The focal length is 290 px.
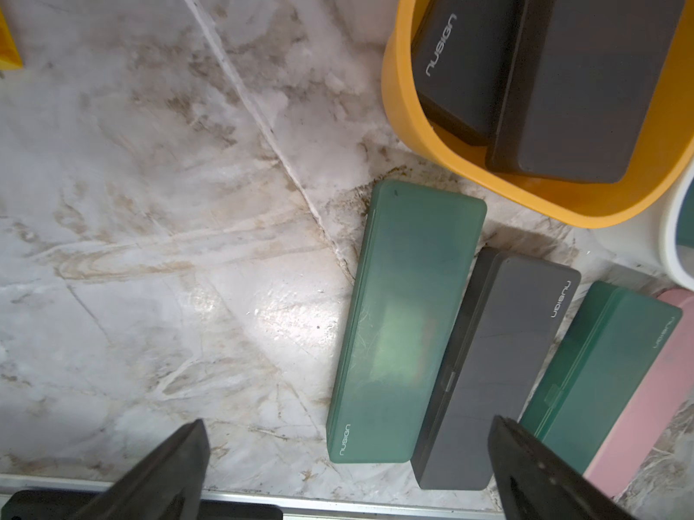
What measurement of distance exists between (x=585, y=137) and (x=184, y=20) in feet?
0.682

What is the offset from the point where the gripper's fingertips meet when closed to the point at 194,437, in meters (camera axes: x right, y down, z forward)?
(-0.046, -0.005, -0.008)

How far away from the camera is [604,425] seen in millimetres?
254

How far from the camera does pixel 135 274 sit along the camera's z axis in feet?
0.593

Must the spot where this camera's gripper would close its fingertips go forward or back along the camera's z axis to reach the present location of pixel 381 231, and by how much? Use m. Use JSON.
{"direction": "forward", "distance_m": 0.084}

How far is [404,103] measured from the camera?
0.118m

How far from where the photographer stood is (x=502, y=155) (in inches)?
5.92

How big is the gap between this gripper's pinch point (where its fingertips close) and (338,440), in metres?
0.136

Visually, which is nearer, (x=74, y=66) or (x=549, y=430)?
(x=74, y=66)

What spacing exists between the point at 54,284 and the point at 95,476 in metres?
0.143

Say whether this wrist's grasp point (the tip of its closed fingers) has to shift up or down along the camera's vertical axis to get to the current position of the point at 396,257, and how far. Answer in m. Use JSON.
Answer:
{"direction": "up", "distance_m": 0.055}

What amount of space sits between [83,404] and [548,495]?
0.265 meters

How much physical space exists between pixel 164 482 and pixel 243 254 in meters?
0.131

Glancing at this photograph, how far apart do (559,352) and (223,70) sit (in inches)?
12.49

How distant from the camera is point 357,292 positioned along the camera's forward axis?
0.625ft

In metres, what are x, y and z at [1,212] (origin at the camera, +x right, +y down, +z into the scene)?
(-0.189, -0.024, 0.161)

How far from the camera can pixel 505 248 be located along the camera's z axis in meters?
0.221

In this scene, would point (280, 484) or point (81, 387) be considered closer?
point (81, 387)

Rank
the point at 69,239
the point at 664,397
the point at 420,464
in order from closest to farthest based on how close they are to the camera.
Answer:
the point at 69,239 < the point at 420,464 < the point at 664,397

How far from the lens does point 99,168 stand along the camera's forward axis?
0.164 metres

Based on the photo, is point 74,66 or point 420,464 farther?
point 420,464

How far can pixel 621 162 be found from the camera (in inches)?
5.90

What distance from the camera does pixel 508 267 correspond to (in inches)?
7.75

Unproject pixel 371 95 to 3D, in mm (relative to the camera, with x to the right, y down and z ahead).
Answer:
(15, -91, 176)

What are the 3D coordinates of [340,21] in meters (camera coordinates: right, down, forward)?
(-0.003, -0.122, 0.164)

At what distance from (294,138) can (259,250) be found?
69 mm

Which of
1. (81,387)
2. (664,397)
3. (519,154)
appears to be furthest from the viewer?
(664,397)
